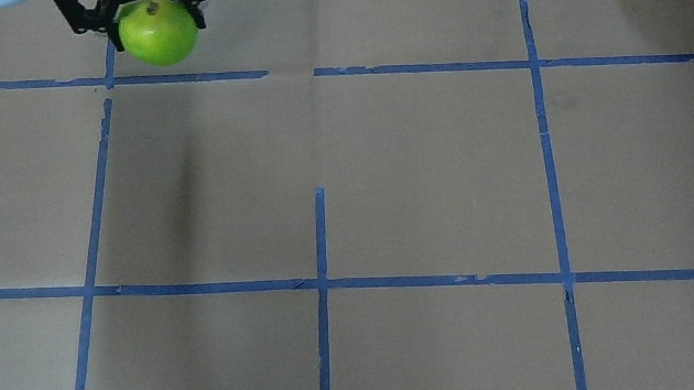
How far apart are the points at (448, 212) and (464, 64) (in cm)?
17.4
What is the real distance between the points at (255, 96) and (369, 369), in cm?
31.5
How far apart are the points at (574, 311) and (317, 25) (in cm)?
41.3
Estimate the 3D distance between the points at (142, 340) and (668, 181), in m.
0.568
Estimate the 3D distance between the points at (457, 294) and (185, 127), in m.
0.343
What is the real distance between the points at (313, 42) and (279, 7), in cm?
6.4
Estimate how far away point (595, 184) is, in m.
0.811
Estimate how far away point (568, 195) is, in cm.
80.8
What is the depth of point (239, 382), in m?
0.749
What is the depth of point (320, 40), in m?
0.902
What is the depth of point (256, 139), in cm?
85.5
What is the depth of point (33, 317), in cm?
78.9
